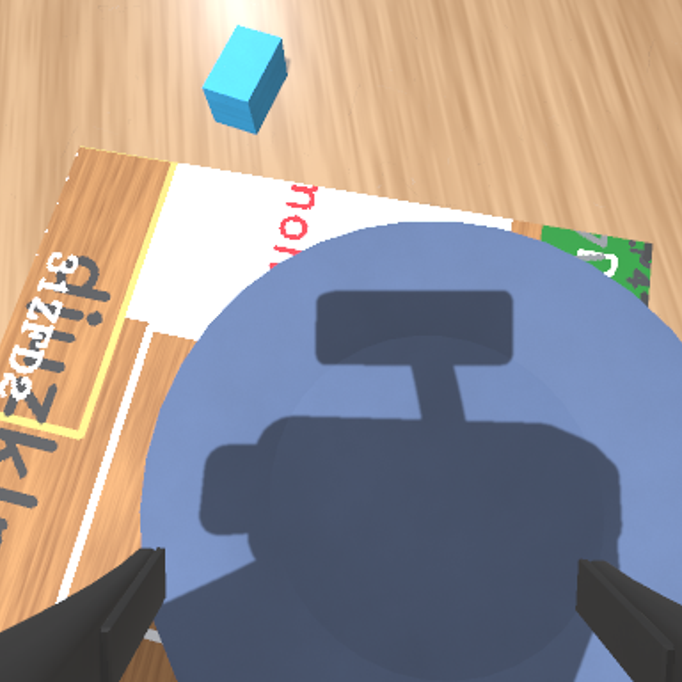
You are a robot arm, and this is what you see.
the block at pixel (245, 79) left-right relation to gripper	Left.
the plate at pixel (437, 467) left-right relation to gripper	Right.
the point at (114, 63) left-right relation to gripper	Left.
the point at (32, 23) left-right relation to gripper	Left.
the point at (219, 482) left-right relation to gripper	Left.
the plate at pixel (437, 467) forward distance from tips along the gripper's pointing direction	0.099 metres.
